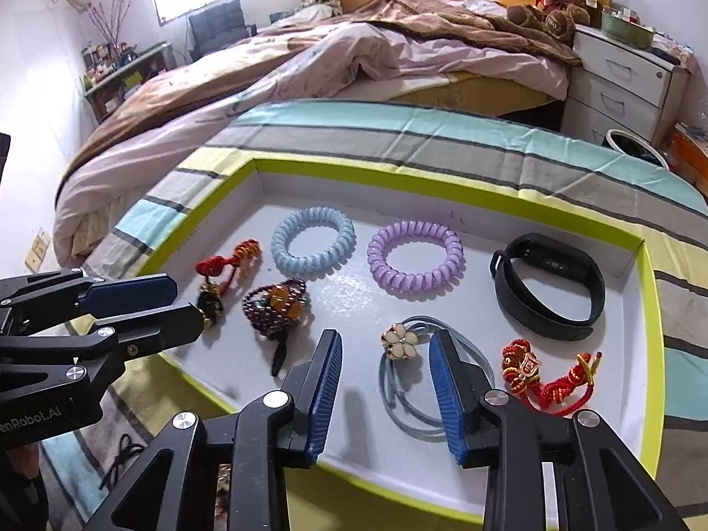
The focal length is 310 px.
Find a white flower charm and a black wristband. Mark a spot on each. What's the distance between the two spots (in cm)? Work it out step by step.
White flower charm: pixel (400, 343), depth ≈ 13.3 cm
Black wristband: pixel (547, 253), depth ≈ 15.3 cm
Difference in the image plane ≈ 9.1 cm
Depth difference = 15.3 − 13.3 = 2.0 cm
Total distance = √(difference in the image plane² + depth difference²) = √(9.1² + 2.0²) = 9.3 cm
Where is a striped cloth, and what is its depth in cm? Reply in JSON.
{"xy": [581, 187], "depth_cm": 21.0}
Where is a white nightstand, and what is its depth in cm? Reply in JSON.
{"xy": [623, 86], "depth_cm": 68.4}
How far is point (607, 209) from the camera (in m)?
0.19
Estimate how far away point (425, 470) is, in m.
0.11
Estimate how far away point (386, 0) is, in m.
1.52
